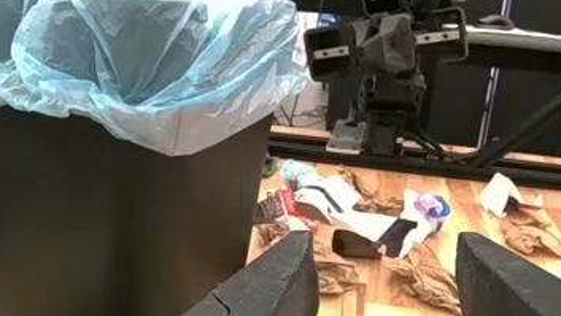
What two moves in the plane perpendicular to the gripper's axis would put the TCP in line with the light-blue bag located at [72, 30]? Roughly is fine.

Move 13 cm left and 4 cm up.

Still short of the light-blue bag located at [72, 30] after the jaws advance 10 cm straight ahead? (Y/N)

Y

